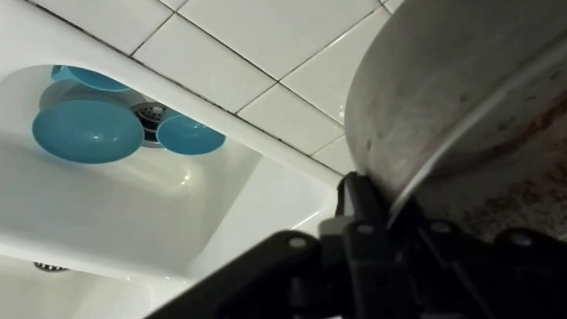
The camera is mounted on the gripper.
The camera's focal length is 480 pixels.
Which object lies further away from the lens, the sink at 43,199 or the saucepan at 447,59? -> The sink.
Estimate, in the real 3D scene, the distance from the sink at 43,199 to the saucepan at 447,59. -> Roughly 0.702 m.
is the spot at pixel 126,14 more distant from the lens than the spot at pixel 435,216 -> Yes.
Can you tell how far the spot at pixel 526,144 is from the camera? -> Roughly 0.221 m.
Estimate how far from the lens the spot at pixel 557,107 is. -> Roughly 0.210 m.
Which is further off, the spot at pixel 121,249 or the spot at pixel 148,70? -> The spot at pixel 121,249.
